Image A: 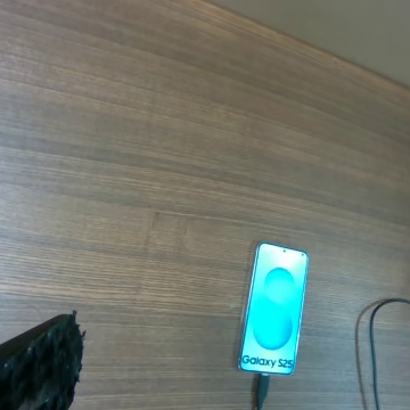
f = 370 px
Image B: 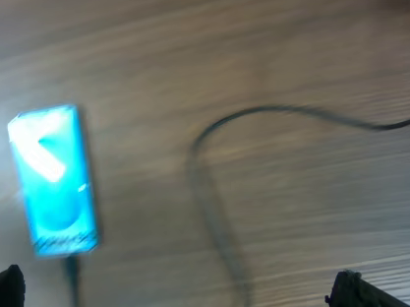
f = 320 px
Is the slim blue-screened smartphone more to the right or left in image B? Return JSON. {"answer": "left"}
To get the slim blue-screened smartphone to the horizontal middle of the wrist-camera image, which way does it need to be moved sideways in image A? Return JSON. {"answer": "left"}
